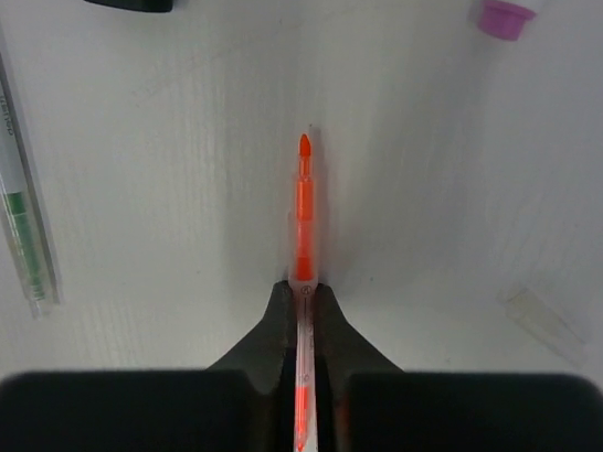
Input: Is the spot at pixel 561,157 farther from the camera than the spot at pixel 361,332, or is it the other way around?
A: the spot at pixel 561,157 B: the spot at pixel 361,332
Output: B: the spot at pixel 361,332
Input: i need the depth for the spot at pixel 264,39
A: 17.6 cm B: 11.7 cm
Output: B: 11.7 cm
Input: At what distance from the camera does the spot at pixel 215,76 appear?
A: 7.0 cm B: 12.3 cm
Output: B: 12.3 cm
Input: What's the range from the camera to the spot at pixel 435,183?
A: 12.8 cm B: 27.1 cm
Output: A: 12.8 cm
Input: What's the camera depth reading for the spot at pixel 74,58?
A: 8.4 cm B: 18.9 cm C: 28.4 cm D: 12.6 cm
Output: D: 12.6 cm
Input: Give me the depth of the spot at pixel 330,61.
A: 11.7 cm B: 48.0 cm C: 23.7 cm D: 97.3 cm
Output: A: 11.7 cm
